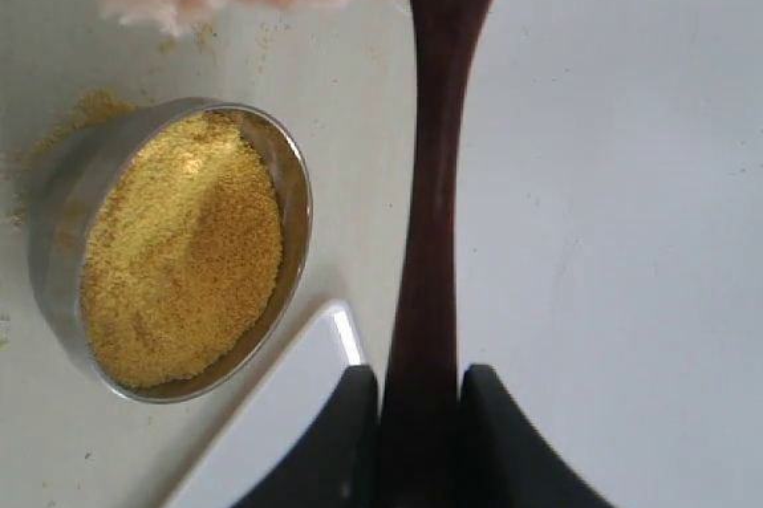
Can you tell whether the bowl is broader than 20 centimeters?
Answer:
No.
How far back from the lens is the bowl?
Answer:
26.0 centimeters.
